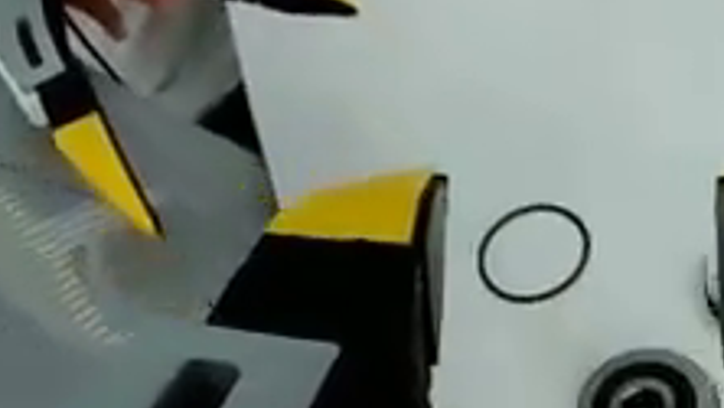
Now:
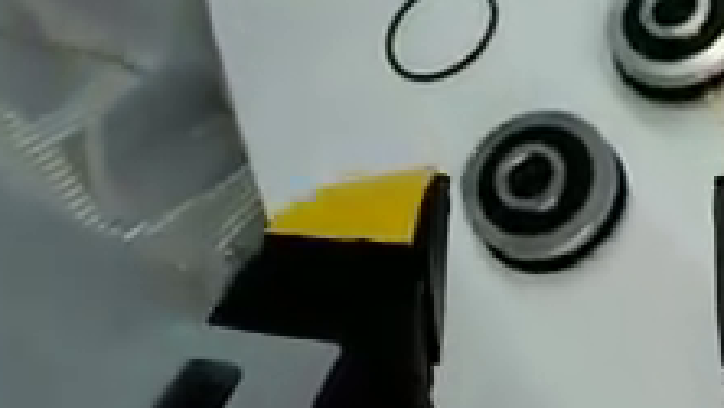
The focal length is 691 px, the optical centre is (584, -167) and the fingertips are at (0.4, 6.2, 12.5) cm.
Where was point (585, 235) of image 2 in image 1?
out of view
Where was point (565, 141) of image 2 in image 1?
[672, 377]
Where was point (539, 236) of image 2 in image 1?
out of view
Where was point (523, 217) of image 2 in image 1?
out of view
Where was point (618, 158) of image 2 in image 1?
[714, 386]
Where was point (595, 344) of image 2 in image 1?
out of view
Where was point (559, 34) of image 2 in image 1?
[654, 271]
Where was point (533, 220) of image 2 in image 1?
out of view
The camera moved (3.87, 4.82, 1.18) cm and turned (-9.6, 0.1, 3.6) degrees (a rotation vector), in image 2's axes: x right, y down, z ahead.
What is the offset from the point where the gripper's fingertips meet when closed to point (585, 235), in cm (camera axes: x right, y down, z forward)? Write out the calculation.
Match in image 1: out of view, so can't triangulate
Depth ~ 14.7 cm
Right of the camera ~ 0.0 cm
Down from the camera ~ 9.7 cm
From the fingertips = (right, down, depth) - fingertips = (0.0, 9.7, 14.7) - (0.4, 6.2, 12.5) = (-0.4, 3.5, 2.2) cm
If I closed now, would that point be between the fingertips? no
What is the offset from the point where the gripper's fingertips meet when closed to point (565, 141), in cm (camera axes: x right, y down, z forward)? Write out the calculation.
Match in image 1: (672, 377)
Lens distortion: too large to triangulate
Depth ~ 16.5 cm
Right of the camera ~ -0.5 cm
Down from the camera ~ 7.9 cm
From the fingertips = (right, down, depth) - fingertips = (-0.5, 7.9, 16.5) - (0.4, 6.2, 12.5) = (-0.9, 1.7, 4.0) cm
If I closed now, would that point be between the fingertips? no
